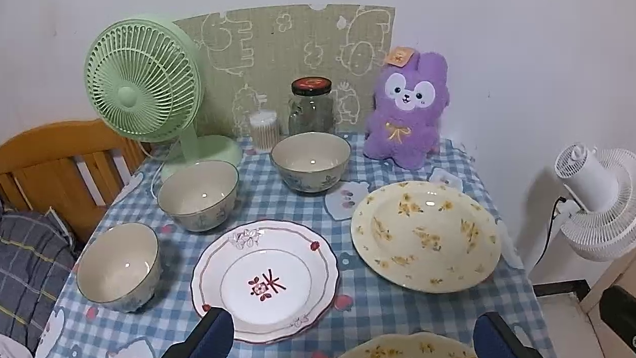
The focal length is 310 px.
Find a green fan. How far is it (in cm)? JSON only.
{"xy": [143, 76], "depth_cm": 31.7}
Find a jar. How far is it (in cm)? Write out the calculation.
Position in the image: (312, 103)
Endpoints: (289, 106), (333, 104)
Span in pixels = sqrt((333 - 289)**2 + (106 - 104)**2) = 44 px
Actual span ~ 7.7 cm
Depth = focal length * actual span / span in pixels = 310 * 7.7 / 44 = 54.2 cm
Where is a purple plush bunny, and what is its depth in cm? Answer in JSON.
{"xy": [412, 96], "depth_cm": 50.1}
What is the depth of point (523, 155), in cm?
69.2
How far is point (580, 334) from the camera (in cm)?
104.1
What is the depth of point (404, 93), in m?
0.503
